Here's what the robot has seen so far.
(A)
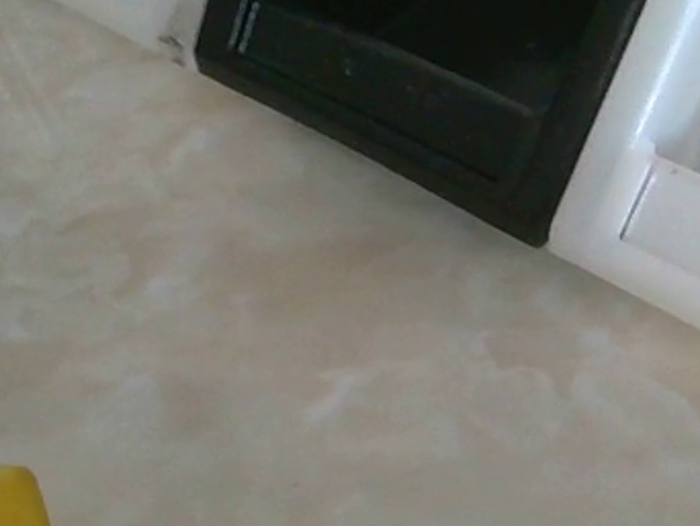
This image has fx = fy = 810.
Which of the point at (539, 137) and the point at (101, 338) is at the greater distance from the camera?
point at (101, 338)
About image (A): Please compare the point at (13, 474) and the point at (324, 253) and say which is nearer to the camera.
point at (13, 474)
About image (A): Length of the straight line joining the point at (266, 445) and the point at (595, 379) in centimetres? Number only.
7.7
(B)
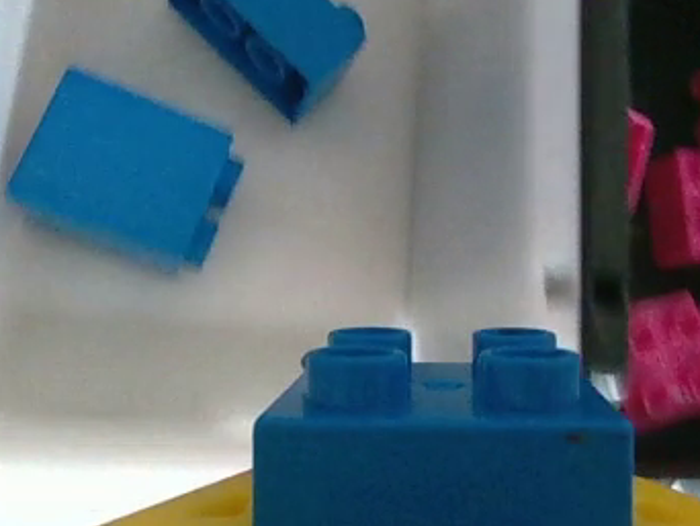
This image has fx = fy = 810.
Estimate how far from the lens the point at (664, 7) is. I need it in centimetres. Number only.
25.6
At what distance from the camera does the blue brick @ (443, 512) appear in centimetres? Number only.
6.4
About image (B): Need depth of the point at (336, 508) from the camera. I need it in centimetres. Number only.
6.5
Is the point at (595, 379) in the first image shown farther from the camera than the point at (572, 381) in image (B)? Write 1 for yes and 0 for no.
1
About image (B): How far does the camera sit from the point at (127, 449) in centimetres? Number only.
16.4
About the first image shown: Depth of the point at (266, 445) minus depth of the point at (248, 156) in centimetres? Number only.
-6.5
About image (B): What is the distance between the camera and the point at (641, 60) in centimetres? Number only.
25.2
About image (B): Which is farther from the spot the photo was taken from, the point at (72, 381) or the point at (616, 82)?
point at (72, 381)
